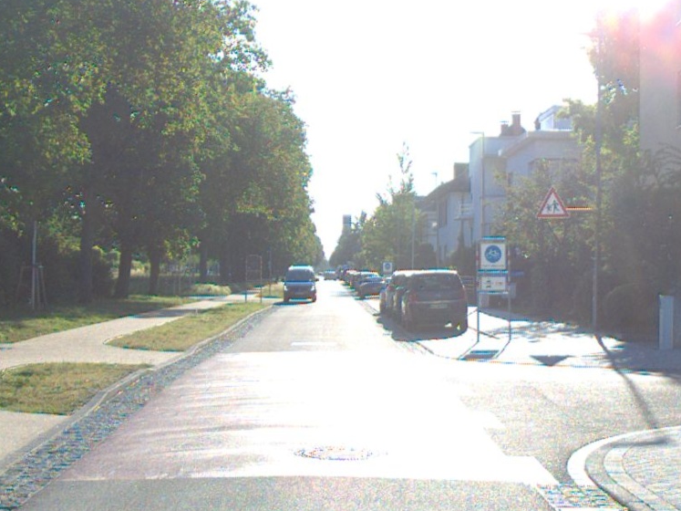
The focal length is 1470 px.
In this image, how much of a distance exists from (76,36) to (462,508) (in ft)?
85.3

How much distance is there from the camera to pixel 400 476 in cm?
1165

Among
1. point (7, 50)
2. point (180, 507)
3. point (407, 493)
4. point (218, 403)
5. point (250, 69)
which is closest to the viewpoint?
point (180, 507)

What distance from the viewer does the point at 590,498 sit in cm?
1083

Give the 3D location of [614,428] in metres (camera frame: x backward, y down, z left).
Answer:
(-15.38, 1.73, -2.89)

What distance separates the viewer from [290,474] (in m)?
11.8

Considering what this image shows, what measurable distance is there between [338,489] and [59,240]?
42.1 m

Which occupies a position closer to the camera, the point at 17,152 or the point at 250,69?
the point at 17,152

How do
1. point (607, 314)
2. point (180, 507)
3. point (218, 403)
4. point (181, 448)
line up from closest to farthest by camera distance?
point (180, 507) < point (181, 448) < point (218, 403) < point (607, 314)

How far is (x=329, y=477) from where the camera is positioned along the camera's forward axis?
11550mm

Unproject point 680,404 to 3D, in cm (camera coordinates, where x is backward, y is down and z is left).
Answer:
(-1768, 172, -413)

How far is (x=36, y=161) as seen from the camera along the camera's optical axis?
38117 millimetres

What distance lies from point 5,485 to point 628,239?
24193mm

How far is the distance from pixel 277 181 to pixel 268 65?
5.35 metres

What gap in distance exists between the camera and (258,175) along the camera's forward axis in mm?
70645

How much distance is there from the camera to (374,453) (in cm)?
1303

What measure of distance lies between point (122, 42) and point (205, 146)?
2753 centimetres

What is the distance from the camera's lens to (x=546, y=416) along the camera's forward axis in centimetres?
1633

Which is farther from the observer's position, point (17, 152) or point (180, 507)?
point (17, 152)

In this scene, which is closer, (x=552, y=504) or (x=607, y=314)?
(x=552, y=504)

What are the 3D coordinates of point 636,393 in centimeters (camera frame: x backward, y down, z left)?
(-1885, 170, -383)

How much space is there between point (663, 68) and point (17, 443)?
32.1 metres

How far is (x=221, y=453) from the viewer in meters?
13.1
